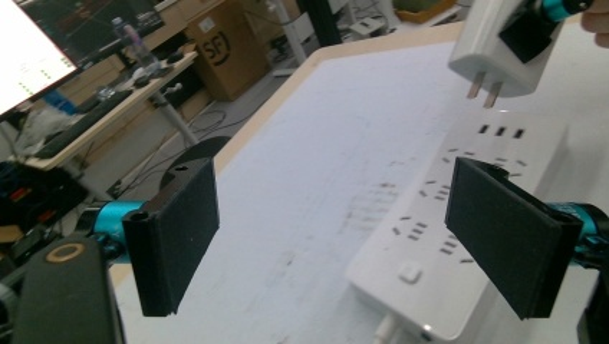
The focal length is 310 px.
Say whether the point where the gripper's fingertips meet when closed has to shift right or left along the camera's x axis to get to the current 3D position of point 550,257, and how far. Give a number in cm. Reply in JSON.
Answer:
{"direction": "right", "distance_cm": 4.1}

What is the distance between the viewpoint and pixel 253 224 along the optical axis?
0.36 m

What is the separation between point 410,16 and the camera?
2202 millimetres

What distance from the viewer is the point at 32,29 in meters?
1.26

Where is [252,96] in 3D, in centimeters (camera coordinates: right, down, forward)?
(-44.1, -63.3, 261.0)

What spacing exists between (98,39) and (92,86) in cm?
84.5

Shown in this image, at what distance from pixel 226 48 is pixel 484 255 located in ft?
9.15

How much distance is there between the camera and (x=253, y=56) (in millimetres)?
2774

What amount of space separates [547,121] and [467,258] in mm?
152

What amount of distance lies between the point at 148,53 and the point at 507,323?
5.536ft

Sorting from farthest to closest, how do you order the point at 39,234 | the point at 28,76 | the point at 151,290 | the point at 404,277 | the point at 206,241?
1. the point at 39,234
2. the point at 28,76
3. the point at 404,277
4. the point at 206,241
5. the point at 151,290

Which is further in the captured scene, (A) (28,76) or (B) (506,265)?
(A) (28,76)

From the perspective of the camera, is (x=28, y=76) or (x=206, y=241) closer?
(x=206, y=241)

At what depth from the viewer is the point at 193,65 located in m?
2.66

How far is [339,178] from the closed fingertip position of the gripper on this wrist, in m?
0.25

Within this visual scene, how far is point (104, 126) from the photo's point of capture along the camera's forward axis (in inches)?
47.40

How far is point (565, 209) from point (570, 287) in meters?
0.18

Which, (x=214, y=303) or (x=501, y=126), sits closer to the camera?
(x=501, y=126)

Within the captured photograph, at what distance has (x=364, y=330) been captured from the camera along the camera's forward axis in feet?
0.75

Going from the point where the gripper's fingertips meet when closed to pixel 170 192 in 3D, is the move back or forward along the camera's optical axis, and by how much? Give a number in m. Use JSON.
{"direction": "back", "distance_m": 0.035}

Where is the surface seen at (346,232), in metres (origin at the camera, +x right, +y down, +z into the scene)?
(0.040, 0.058, 0.300)

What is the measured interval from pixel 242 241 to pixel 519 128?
0.29 meters

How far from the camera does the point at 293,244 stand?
315mm

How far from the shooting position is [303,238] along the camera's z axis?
0.32 m

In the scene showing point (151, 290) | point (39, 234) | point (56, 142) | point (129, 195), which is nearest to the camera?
point (151, 290)

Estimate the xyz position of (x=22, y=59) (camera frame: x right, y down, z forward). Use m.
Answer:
(-1.133, -0.453, 1.243)

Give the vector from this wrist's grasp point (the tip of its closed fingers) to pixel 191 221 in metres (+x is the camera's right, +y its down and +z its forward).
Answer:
(-0.041, 0.006, -0.028)
